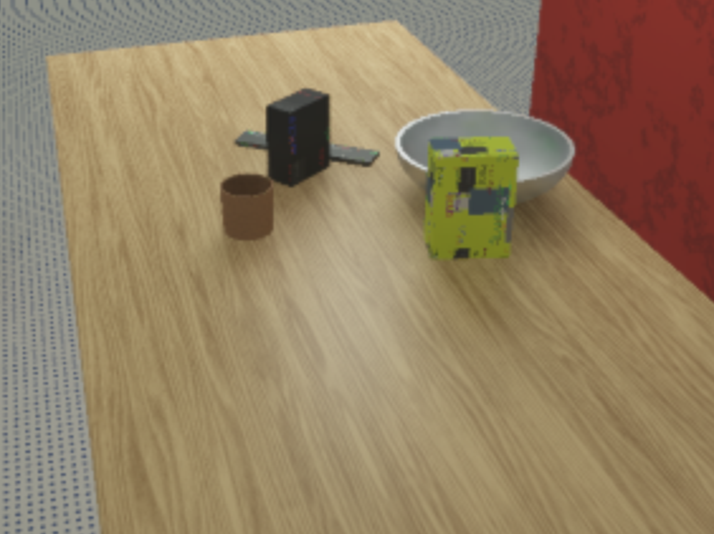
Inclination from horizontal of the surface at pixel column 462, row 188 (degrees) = 90
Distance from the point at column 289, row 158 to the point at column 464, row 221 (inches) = 8.5
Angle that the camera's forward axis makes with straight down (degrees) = 59
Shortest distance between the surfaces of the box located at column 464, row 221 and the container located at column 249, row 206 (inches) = 5.6
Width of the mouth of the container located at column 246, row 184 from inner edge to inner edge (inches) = 1.8
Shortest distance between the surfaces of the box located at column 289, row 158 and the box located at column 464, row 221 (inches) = 6.5
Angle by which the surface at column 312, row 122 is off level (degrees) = 90
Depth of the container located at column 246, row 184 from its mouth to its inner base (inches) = 1.8
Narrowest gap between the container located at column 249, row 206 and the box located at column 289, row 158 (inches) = 2.7
